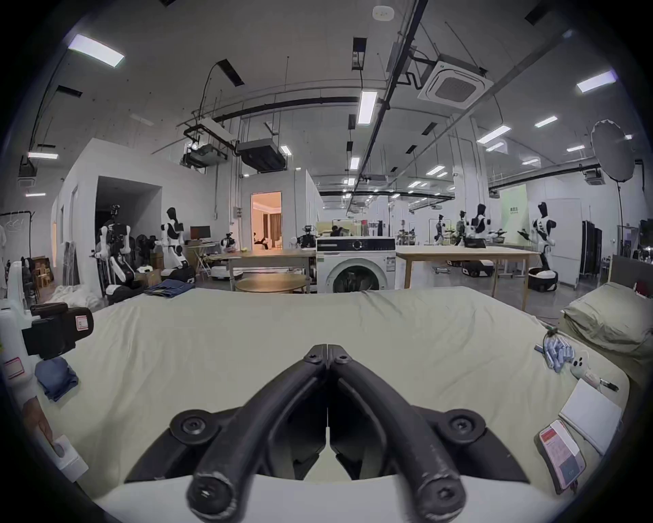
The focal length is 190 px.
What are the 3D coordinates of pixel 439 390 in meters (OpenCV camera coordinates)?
(0.226, 0.256, 0.286)

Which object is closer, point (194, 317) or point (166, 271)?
point (194, 317)

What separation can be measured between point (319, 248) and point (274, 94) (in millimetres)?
4588

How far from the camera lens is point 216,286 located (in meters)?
3.243

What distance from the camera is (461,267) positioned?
13.911 feet

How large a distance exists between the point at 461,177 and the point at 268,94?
6304 millimetres

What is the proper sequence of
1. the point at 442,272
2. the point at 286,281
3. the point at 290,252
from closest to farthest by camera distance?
the point at 290,252 < the point at 286,281 < the point at 442,272

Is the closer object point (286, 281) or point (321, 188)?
point (286, 281)

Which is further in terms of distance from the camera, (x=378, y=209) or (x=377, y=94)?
(x=378, y=209)

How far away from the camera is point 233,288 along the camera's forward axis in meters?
1.757

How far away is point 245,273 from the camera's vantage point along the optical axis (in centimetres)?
409.3

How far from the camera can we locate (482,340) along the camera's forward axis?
41.5 cm

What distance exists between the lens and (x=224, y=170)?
533.7 cm

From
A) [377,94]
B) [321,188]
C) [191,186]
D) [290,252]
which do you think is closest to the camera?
[290,252]

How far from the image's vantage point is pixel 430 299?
0.801m

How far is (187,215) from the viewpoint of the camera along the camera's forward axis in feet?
14.719

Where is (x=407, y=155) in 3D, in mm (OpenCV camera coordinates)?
(4124, -5358, 8279)

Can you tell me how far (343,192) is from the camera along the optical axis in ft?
27.014

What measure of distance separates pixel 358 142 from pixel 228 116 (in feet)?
20.487

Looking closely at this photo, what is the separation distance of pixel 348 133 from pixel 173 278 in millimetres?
8022

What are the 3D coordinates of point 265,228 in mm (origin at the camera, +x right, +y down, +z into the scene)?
(-2241, -1227, 6837)

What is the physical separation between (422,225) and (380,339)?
7.948m

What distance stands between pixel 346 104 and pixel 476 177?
4985mm
